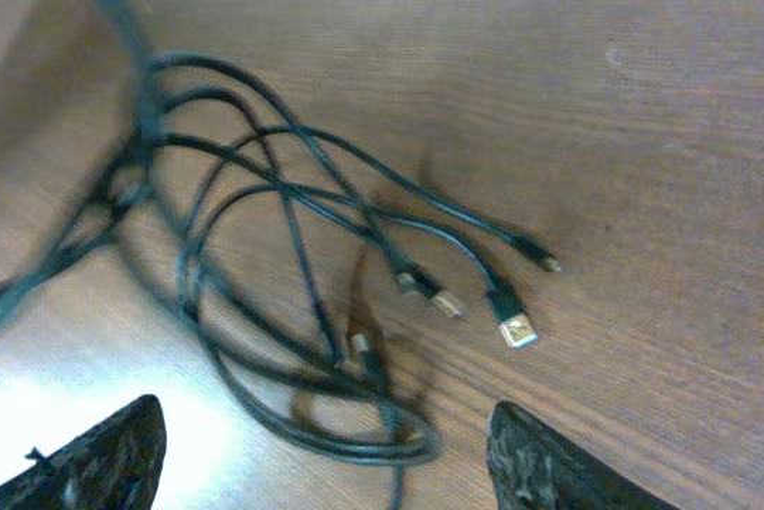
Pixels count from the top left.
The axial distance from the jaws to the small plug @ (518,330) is one hundred twenty-nine millimetres.
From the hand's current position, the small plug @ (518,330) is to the right.
